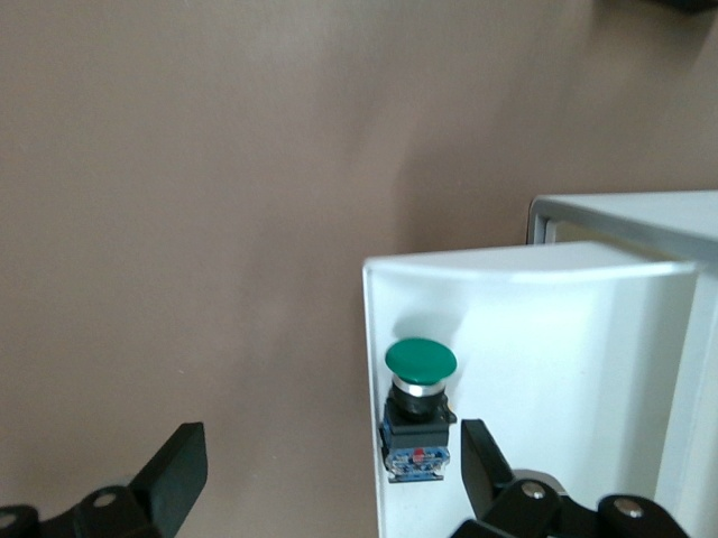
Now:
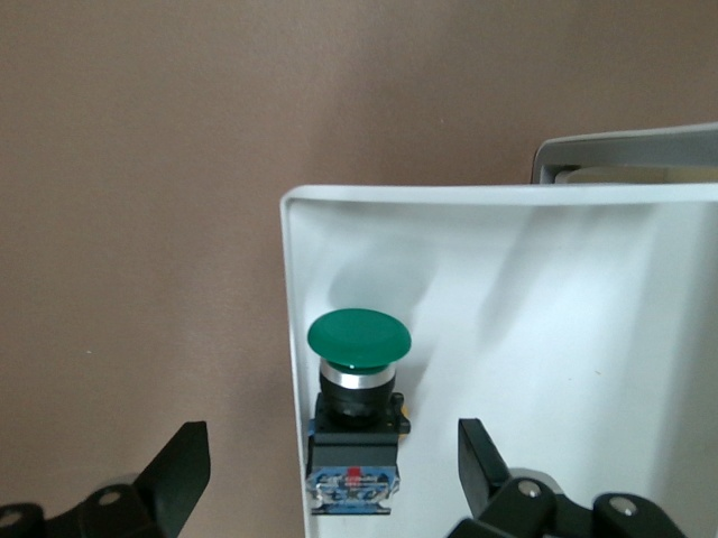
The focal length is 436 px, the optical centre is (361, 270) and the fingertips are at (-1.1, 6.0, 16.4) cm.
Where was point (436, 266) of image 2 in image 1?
[469, 306]
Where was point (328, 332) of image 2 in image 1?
[399, 357]
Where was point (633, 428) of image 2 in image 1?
[607, 410]
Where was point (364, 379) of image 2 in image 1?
[425, 389]
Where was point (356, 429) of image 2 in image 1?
[419, 422]
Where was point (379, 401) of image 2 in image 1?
[435, 403]
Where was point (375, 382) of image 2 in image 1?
[433, 391]
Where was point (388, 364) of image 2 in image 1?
[441, 379]
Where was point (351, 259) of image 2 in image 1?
[411, 303]
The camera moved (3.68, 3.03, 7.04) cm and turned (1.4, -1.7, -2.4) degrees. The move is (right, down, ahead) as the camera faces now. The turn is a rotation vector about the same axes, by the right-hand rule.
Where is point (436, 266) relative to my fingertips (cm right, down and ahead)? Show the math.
Match in image 1: (469, 306)
Lens distortion: small
With the camera's turn undone = (469, 306) rotated by (-1.4, 1.7, 2.4) degrees = (481, 322)
Parallax in y = 322 − 266 = 56 px
Pixels from centre = 322 − 270 = 52 px
Depth = (focal length × move down − pixels from centre × move ahead) / parallax = (436 × 3.03 − 52 × 7.04) / 56 = (1321.08 − 366.08) / 56 = 955 / 56 = 17.1 cm
Right of the camera = (x − centre x) × depth / focal length = (436 − 361) × 17.1 / 436 = 2.9 cm
Down from the camera = (y − centre y) × depth / focal length = (266 − 270) × 17.1 / 436 = -0.2 cm
Offset = (right, down, depth) − fingertips = (2.9, -0.2, 17.1) − (-1.1, 6.0, 16.4) = (4.0, -6.2, 0.7) cm
Between the fingers? no
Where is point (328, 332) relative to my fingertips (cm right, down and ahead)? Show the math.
Match in image 1: (399, 357)
Lens distortion: small
With the camera's turn undone = (399, 357) rotated by (-1.4, 1.7, 2.4) degrees = (408, 370)
Parallax in x = 408 − 328 = 80 px
Pixels from centre = 408 − 361 = 47 px
Depth = (focal length × move right − pixels from centre × move ahead) / parallax = (436 × 3.68 − 47 × 7.04) / 80 = (1604.48 − 330.88) / 80 = 1273.6 / 80 = 15.9 cm
Right of the camera = (x − centre x) × depth / focal length = (328 − 361) × 15.9 / 436 = -1.2 cm
Down from the camera = (y − centre y) × depth / focal length = (332 − 270) × 15.9 / 436 = 2.3 cm
Offset = (right, down, depth) − fingertips = (-1.2, 2.3, 15.9) − (-1.1, 6.0, 16.4) = (-0.1, -3.7, -0.5) cm
Between the fingers? no
